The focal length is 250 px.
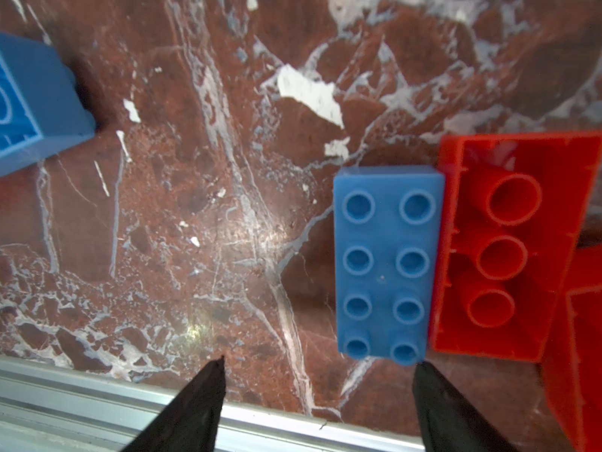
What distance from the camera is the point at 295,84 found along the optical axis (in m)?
0.089

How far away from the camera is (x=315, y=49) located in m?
0.084

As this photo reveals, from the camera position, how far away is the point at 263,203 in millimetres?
106

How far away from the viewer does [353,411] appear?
0.131 m

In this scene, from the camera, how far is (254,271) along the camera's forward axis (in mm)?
118

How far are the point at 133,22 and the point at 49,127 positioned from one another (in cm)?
4.6

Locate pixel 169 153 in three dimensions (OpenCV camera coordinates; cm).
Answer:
(-5.5, -2.8, 11.0)

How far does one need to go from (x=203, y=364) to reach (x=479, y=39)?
18.1 cm

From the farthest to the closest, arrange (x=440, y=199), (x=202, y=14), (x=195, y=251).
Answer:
(x=195, y=251) > (x=202, y=14) > (x=440, y=199)

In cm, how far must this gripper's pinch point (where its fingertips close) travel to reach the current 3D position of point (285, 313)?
3.2

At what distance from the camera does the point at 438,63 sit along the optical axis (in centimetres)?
7.7

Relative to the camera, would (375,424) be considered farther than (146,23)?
Yes

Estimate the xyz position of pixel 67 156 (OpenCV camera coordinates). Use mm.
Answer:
(-106, -30, 123)

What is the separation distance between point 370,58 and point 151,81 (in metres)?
0.082

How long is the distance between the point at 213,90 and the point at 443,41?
0.079 m

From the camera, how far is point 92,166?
12.1 centimetres

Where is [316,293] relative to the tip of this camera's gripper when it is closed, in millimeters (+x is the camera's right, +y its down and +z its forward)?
(3, -23, 20)

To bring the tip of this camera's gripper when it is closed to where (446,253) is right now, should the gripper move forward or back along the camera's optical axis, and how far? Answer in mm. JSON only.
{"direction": "back", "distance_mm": 24}

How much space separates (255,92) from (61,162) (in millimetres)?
101

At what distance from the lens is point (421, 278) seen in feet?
0.253

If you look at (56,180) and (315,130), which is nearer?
(315,130)

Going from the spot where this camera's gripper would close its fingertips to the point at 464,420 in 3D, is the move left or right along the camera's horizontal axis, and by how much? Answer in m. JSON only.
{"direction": "right", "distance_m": 0.037}

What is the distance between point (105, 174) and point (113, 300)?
0.068 m

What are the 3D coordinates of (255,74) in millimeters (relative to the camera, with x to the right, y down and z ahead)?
(-16, -50, 91)

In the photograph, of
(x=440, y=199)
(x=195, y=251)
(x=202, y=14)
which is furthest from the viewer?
(x=195, y=251)

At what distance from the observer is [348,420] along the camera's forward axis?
134 millimetres

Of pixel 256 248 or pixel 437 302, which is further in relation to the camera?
pixel 256 248
